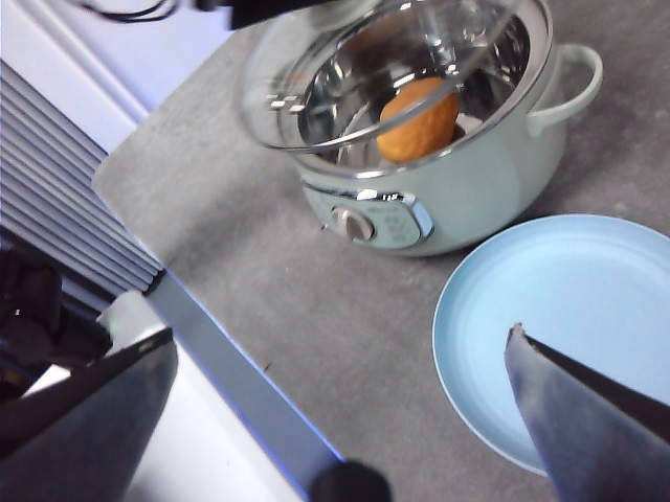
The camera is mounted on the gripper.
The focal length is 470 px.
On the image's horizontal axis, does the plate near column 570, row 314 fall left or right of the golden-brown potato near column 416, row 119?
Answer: Right.
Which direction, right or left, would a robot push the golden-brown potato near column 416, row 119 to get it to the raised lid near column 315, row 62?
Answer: Left.
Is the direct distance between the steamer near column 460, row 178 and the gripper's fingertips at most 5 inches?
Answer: No.
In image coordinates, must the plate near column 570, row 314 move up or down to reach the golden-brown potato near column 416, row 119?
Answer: Up.
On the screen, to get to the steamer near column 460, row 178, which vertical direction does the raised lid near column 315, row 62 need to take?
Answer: Down.
